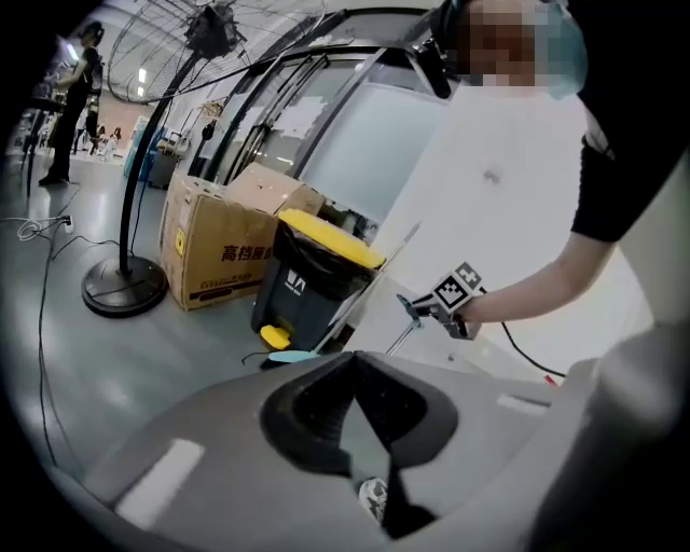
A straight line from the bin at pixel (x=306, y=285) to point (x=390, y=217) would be 51.1 centimetres long.
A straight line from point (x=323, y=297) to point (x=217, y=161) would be 249.6 centimetres long.
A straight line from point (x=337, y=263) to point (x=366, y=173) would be 97.3 centimetres long.
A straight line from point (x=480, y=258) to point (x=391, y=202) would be 67.1 centimetres long.
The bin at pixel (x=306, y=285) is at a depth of 51.7 centimetres.
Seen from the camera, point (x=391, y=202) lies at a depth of 104.9 centimetres.
